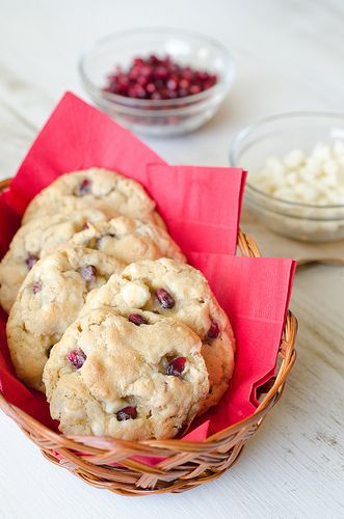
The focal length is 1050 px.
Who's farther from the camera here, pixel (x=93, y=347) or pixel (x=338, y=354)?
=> I'd go with pixel (x=338, y=354).
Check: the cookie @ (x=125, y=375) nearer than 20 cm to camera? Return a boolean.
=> False
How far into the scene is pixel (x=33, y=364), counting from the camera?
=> Its depth is about 52.8 cm.
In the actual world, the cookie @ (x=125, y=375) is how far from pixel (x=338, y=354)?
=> My estimate is 14.3 cm.
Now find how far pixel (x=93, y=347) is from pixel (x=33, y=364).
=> 4.6 cm
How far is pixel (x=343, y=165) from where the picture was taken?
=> Approximately 65.3 cm.
